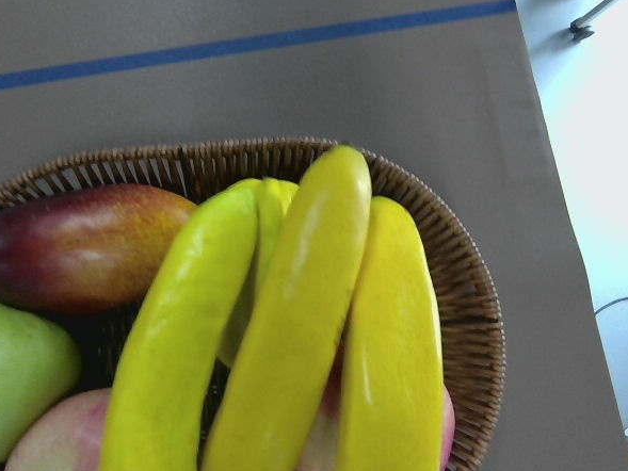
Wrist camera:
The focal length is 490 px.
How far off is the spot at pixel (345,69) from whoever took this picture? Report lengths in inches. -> It's roughly 12.3in from the lens.
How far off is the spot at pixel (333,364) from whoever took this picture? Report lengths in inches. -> It's roughly 5.7in from the lens.
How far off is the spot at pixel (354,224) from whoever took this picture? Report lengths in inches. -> It's roughly 5.7in from the lens.
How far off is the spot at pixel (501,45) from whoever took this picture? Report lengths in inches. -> It's roughly 12.6in from the lens.
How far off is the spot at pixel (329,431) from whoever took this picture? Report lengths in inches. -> It's roughly 6.3in from the lens.
